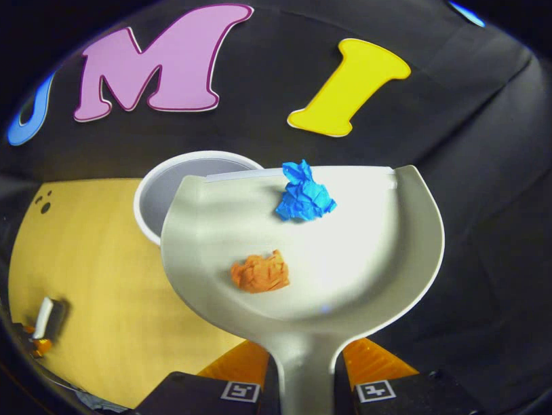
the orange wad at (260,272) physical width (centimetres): 4.5
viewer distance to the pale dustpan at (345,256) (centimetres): 17.1
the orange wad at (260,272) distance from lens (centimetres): 15.6
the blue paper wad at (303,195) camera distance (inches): 6.6
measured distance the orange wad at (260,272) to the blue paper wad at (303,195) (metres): 0.076
